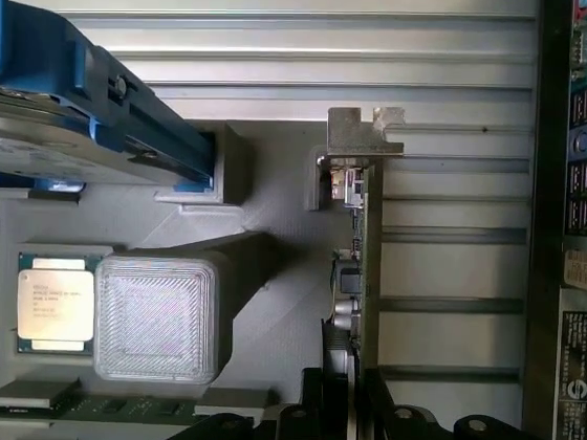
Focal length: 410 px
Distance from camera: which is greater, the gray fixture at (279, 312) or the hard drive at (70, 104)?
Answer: The gray fixture.
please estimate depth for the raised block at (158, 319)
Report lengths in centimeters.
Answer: 8.5 centimeters.
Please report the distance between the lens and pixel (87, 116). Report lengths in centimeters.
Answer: 9.2 centimeters.
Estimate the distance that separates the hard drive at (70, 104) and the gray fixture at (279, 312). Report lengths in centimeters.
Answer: 16.3 centimeters.
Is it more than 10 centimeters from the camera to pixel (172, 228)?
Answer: Yes.
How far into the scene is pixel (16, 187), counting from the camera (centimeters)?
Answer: 20.7 centimeters.
